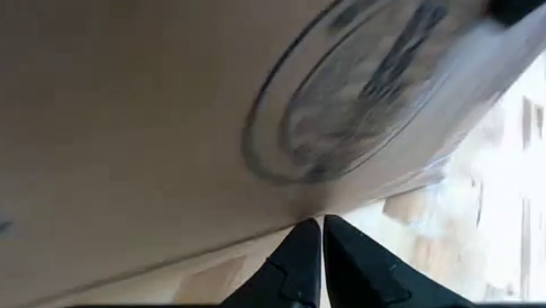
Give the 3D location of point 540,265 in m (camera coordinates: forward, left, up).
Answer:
(0.264, -0.207, -0.086)

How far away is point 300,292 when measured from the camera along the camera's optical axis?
0.060 m

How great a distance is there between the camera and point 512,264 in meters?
0.256

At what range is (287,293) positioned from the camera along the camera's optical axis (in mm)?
60

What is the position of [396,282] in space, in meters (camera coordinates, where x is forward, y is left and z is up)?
(0.063, -0.022, -0.023)

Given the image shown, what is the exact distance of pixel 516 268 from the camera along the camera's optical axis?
0.255 metres

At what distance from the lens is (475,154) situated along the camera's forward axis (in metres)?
0.298

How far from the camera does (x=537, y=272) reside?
0.853ft

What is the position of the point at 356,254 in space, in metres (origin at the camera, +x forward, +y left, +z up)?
(0.076, -0.018, -0.021)

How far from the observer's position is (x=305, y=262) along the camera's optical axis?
0.072 metres

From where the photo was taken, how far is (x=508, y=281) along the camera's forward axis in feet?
0.813

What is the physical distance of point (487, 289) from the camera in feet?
0.785
